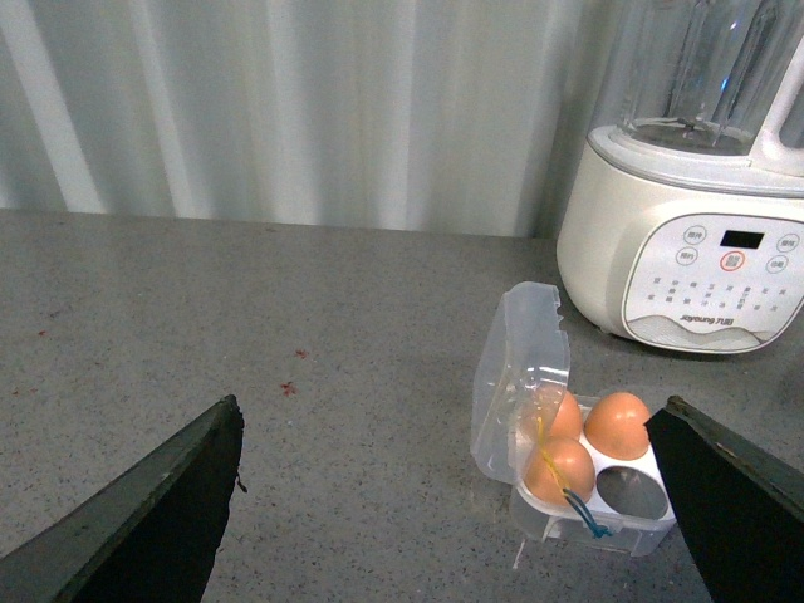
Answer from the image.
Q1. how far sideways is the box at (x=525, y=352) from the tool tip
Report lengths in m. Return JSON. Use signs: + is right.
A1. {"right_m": 0.054}

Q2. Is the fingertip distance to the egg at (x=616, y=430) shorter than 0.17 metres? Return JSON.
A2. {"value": false}

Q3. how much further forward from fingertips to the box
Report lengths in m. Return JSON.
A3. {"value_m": 0.129}

